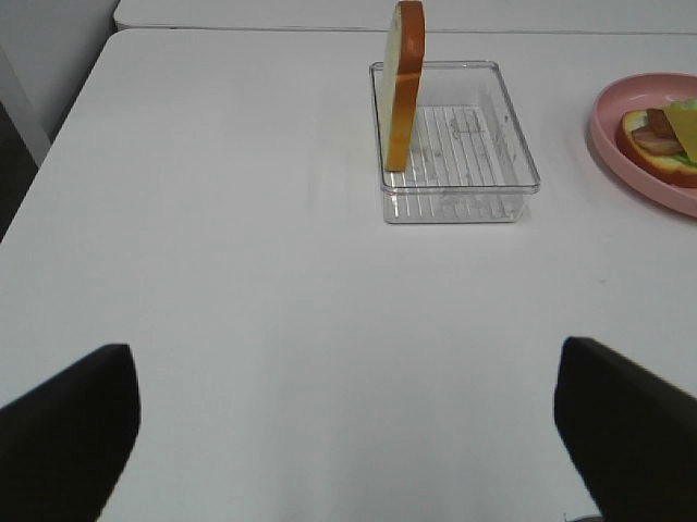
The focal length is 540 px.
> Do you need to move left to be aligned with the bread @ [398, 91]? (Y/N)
N
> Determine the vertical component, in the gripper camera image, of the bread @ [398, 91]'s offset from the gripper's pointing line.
up by 0.026m
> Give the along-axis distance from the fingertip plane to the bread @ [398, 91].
approx. 0.371m
